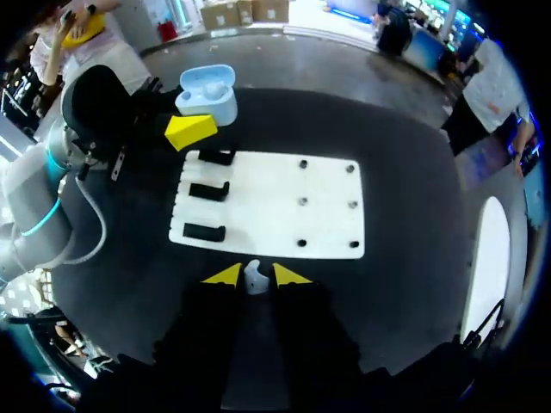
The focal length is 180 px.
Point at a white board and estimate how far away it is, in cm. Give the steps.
Pixel: (263, 215)
Endpoints: (265, 256), (272, 153)
Apparent size = √((272 - 265)² + (256 - 153)²) = 103 px
True size ≈ 15.7 cm
Depth = focal length × true size / apparent size = 180 × 15.7 / 103 = 27.4 cm
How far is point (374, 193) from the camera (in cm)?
26.7
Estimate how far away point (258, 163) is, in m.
0.283
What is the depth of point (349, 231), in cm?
24.6
